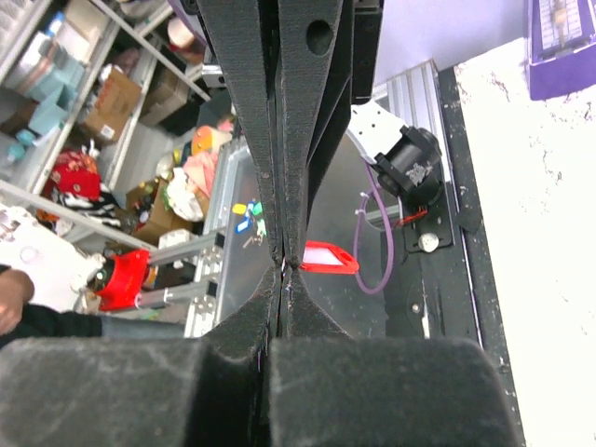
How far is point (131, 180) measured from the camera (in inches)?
96.51

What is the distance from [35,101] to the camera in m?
1.908

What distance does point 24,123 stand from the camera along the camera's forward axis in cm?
190.6

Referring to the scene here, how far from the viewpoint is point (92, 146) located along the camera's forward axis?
6.312ft

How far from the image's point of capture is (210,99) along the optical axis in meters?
2.602

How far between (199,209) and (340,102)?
1.942 m

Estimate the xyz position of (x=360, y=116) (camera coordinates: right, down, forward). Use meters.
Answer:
(0.078, -0.140, 0.472)

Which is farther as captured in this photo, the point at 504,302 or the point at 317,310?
the point at 504,302

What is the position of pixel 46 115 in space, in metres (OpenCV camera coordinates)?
(-1.267, -0.550, 1.797)

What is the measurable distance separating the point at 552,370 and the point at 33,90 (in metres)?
2.344

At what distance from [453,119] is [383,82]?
197mm

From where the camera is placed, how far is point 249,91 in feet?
0.386

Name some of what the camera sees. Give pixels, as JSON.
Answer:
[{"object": "keyring", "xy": [326, 258]}]

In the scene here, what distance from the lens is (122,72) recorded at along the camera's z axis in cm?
216.6

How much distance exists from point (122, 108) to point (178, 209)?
70.6cm

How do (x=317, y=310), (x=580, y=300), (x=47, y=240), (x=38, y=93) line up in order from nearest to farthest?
1. (x=317, y=310)
2. (x=580, y=300)
3. (x=47, y=240)
4. (x=38, y=93)

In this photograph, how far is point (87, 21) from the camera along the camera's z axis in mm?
2084

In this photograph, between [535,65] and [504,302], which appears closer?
[504,302]
